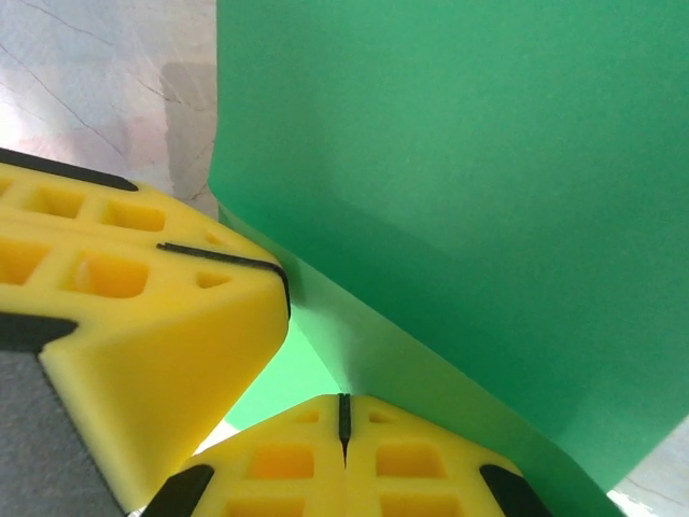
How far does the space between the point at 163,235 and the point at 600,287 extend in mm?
71

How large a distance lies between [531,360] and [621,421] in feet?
0.054

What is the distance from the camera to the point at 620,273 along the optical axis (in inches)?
2.36

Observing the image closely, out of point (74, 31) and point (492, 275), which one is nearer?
point (492, 275)

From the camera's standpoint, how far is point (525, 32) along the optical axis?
54mm

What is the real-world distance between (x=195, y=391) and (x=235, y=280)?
18 millimetres

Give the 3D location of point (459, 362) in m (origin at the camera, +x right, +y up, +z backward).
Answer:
(0.023, -0.019, -0.080)

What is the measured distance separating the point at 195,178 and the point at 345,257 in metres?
0.043

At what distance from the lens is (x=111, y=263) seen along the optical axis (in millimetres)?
64

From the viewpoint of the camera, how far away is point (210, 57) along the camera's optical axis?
0.083 meters

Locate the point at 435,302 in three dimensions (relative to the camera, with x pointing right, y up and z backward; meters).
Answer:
(0.018, -0.008, -0.079)

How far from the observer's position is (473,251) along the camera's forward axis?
0.232 ft

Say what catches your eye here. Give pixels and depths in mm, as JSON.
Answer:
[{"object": "paper", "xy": [463, 183], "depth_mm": 67}]

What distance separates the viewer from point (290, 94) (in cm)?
7.7

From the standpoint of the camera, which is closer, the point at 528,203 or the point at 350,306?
the point at 528,203

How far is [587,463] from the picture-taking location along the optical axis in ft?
0.246

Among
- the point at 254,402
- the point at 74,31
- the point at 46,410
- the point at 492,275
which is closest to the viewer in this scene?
the point at 46,410

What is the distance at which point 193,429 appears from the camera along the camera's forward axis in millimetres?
66
